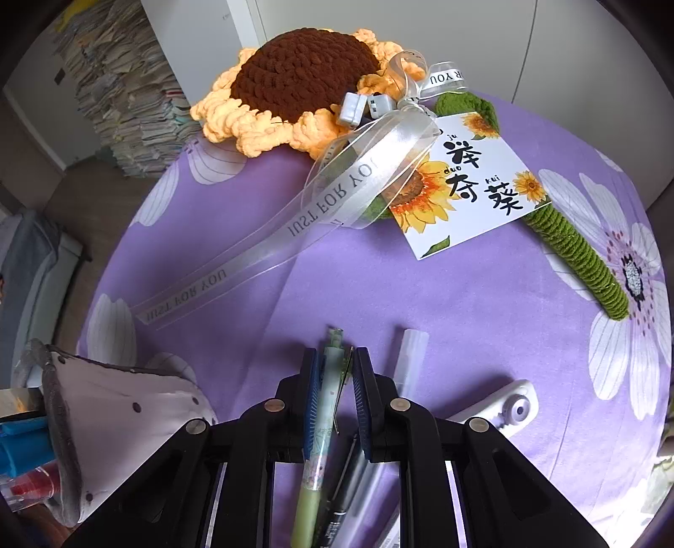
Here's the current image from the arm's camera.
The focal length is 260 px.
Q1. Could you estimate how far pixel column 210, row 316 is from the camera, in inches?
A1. 5.7

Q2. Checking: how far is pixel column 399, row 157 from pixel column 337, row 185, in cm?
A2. 3.4

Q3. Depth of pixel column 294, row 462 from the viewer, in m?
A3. 0.068

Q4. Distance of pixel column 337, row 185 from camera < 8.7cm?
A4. no

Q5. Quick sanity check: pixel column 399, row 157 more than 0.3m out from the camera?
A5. no

